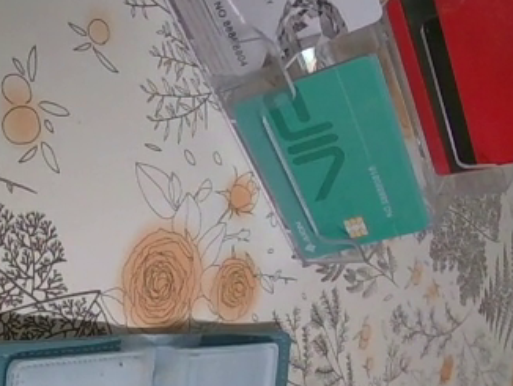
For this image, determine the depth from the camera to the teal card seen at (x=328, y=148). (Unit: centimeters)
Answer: Roughly 24.2 centimeters
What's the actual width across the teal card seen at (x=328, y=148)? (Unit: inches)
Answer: Roughly 2.2 inches
